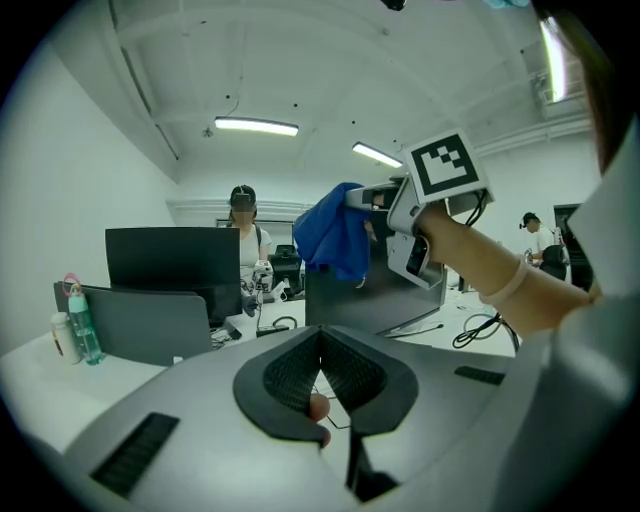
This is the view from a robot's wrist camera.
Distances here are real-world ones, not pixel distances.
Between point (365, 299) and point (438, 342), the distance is 0.43 meters.
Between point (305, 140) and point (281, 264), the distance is 2.40 meters.
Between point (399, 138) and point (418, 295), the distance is 3.46 meters.
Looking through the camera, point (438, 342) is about 0.47 meters away.
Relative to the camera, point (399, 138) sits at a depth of 2.43 meters.
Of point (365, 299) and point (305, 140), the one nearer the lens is point (365, 299).
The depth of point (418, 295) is 0.48 meters.
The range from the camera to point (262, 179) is 2.80 meters.
